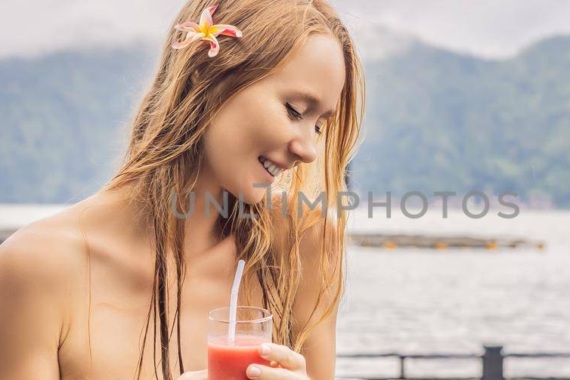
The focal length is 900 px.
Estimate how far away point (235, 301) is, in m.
1.440
